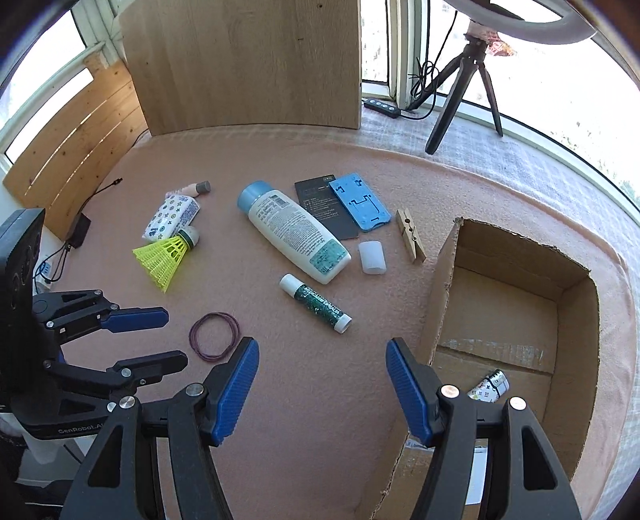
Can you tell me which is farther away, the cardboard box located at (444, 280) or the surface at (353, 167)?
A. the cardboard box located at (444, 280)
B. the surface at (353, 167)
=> B.
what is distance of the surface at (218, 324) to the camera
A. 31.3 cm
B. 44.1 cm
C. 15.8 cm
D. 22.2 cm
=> D.
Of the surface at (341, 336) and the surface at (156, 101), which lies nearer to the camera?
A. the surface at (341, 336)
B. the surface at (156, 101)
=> A.
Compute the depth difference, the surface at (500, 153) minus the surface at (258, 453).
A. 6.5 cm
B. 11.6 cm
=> B.
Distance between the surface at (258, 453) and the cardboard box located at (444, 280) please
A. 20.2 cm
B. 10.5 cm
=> A.
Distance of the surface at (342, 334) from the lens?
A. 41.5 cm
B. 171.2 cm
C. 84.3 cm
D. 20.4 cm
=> D.
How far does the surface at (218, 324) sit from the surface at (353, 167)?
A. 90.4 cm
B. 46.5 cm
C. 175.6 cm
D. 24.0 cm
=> D.
